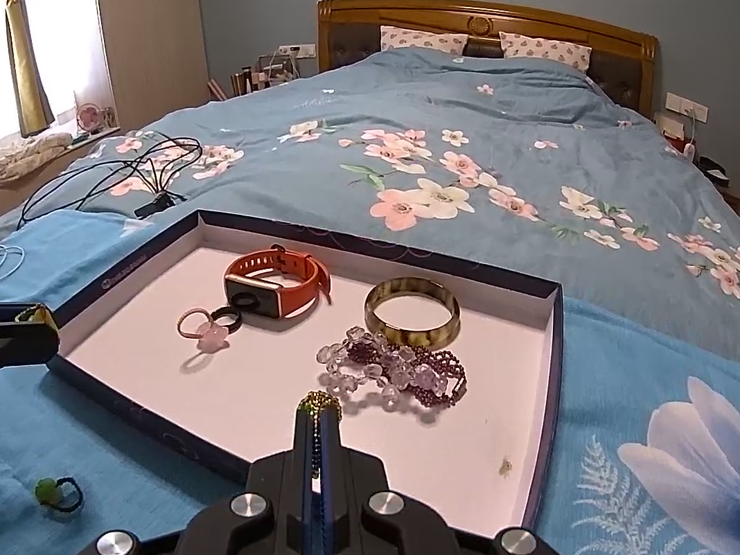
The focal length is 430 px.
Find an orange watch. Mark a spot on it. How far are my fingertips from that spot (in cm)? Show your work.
Where the fingertips would meet: pixel (315, 435), depth ≈ 12.9 cm
Orange watch: pixel (249, 292), depth ≈ 27.5 cm
Forward = object depth − fingertip depth = 27.5 − 12.9 = 14.6 cm
Right of the fingertips ≈ -4.2 cm
Down from the fingertips ≈ -5.3 cm
Straight-line distance = √(forward² + right² + down²) = √(14.6² + (-4.2)² + (-5.3)²) = 16.1 cm
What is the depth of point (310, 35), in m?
2.134
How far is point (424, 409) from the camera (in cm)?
21.5
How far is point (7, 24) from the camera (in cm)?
151.4
